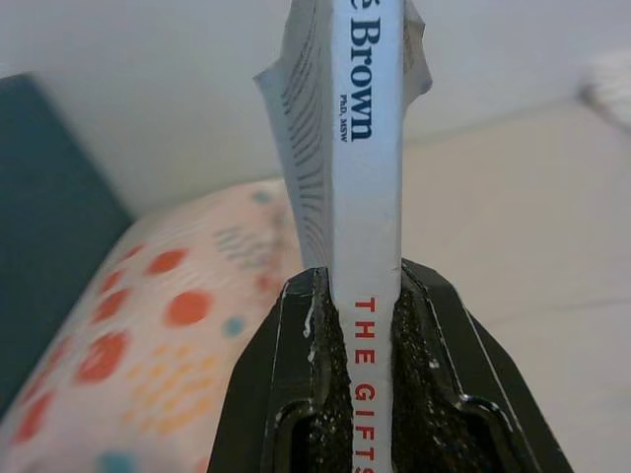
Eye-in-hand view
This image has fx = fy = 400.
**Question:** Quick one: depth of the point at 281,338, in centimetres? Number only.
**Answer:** 7.0

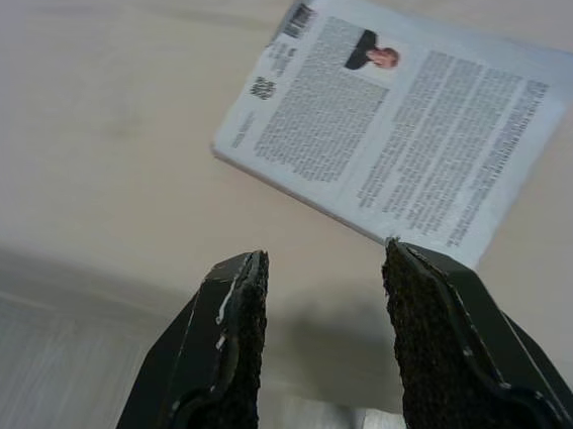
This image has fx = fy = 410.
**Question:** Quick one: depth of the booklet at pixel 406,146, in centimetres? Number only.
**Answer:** 26.3

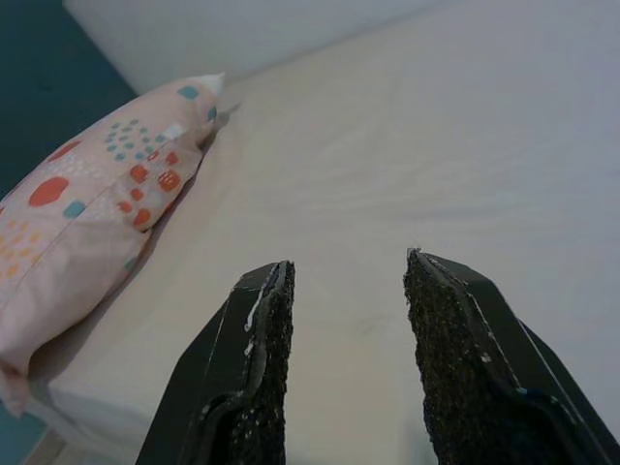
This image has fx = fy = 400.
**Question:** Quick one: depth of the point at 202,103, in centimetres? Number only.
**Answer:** 78.8

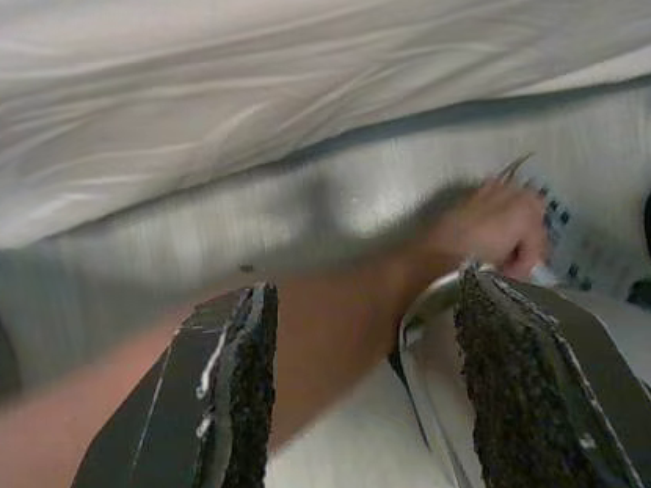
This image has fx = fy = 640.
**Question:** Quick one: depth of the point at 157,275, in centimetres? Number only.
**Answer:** 59.5

